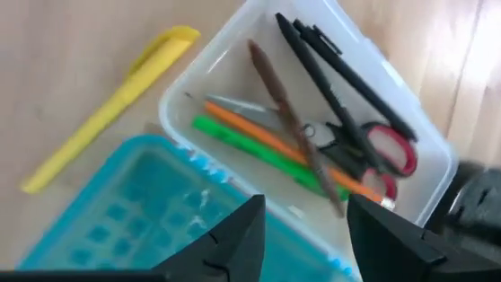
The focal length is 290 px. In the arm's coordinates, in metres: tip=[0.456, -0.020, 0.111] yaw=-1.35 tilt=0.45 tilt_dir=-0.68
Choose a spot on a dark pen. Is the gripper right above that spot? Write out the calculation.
Dark pen: pixel (312, 35)
Spot straight below the gripper: (245, 174)
Offset right in the picture ≈ 0.046 m
Offset up in the picture ≈ 0.100 m
Picture right, in the arm's axes = (cos(yaw), sin(yaw)) = (cos(-1.35), sin(-1.35)) = (0.219, -0.976)
Picture up, in the arm's axes = (-sin(yaw), cos(yaw)) = (0.976, 0.219)
Move = offset right · picture right + offset up · picture up = 0.046 · (0.219, -0.976) + 0.100 · (0.976, 0.219) = (0.108, -0.023) m
Goal = tip + move = (0.456, -0.020) + (0.108, -0.023) = (0.564, -0.043) m
Distance to move = √(0.108² + (-0.023)²) = 0.110 m
Lined up (within 0.02 m)? 0.110 ≥ 0.02, so no
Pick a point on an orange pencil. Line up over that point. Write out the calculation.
Orange pencil: pixel (234, 119)
Spot straight below the gripper: (245, 174)
Offset right in the picture ≈ -0.008 m
Offset up in the picture ≈ 0.040 m
Picture right, in the arm's axes = (cos(yaw), sin(yaw)) = (cos(-1.35), sin(-1.35)) = (0.219, -0.976)
Picture up, in the arm's axes = (-sin(yaw), cos(yaw)) = (0.976, 0.219)
Move = offset right · picture right + offset up · picture up = -0.008 · (0.219, -0.976) + 0.040 · (0.976, 0.219) = (0.037, 0.017) m
Goal = tip + move = (0.456, -0.020) + (0.037, 0.017) = (0.493, -0.003) m
Distance to move = √(0.037² + 0.017²) = 0.041 m
Lined up before moving (within 0.02 m)? 0.041 ≥ 0.02, so no
